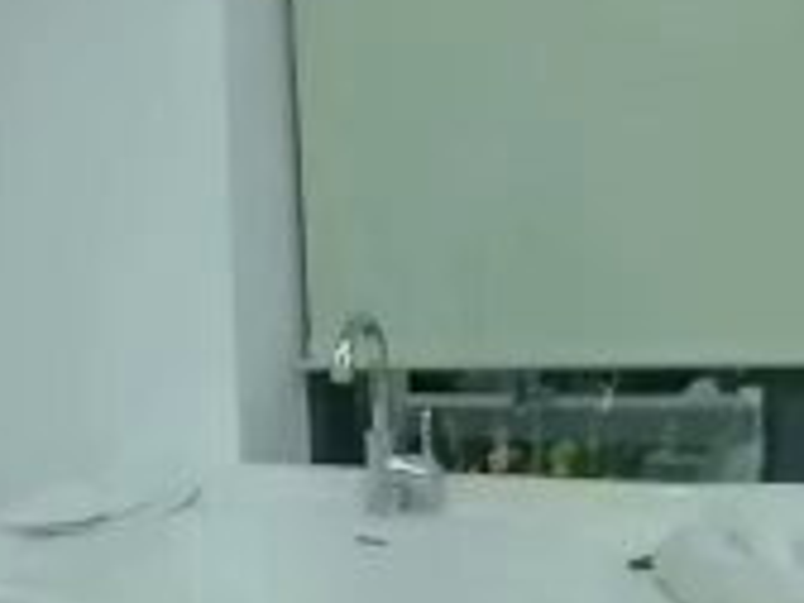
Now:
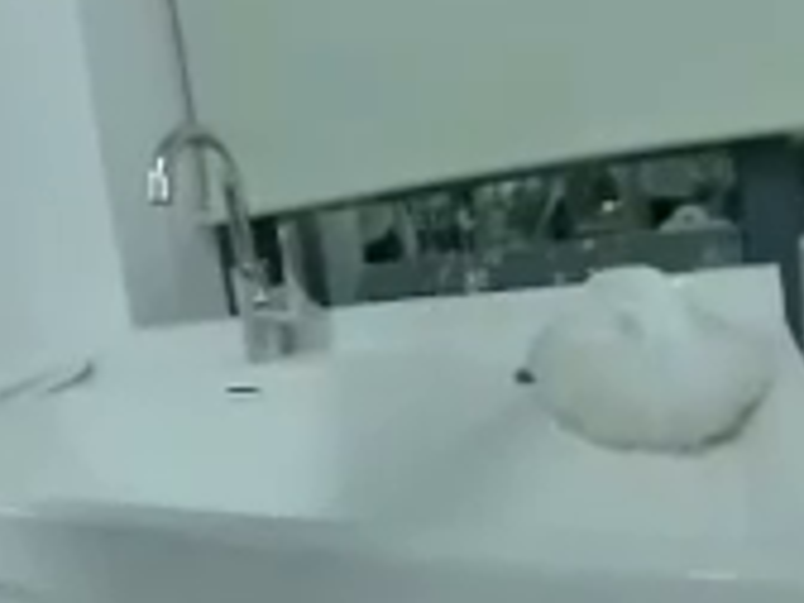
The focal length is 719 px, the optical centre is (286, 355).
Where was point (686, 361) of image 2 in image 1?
[790, 577]
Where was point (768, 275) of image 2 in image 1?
out of view
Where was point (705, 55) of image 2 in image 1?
[767, 291]
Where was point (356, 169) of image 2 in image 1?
[455, 342]
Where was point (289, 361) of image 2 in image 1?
[410, 518]
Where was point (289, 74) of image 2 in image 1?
[404, 247]
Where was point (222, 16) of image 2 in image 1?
[346, 183]
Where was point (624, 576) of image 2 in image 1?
out of view
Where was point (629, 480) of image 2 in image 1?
out of view
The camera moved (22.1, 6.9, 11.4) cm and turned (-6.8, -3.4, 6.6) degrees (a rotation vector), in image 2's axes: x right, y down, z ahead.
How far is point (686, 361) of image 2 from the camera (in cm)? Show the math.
Same point in image 1: (790, 577)
Lens distortion: too large to triangulate
Estimated depth ≈ 36.4 cm
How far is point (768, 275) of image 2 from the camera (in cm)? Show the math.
Same point in image 1: out of view, so can't triangulate
Estimated depth ≈ 57.1 cm
